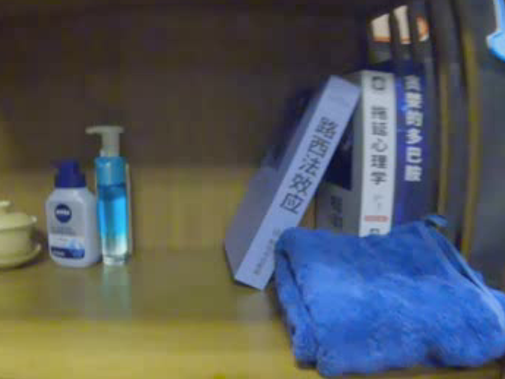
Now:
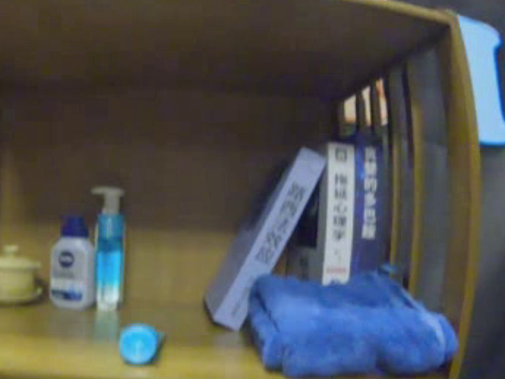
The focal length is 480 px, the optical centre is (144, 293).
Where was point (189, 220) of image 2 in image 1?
[202, 156]
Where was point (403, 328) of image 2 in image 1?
[460, 314]
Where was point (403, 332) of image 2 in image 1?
[460, 320]
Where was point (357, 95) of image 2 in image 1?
[391, 13]
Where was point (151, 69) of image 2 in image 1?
out of view
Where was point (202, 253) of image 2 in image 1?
[220, 191]
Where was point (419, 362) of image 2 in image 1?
[477, 355]
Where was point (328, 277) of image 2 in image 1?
[366, 226]
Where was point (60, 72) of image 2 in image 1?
[34, 2]
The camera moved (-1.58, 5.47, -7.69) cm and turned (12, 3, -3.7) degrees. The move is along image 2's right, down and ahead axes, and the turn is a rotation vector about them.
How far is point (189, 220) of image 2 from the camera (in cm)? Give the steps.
In image 1: (202, 156)
Lens distortion: too large to triangulate
Depth by eye ~ 70.3 cm
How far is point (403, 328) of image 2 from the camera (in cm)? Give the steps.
In image 1: (460, 314)
Lens distortion: too large to triangulate
Depth by eye ~ 34.7 cm
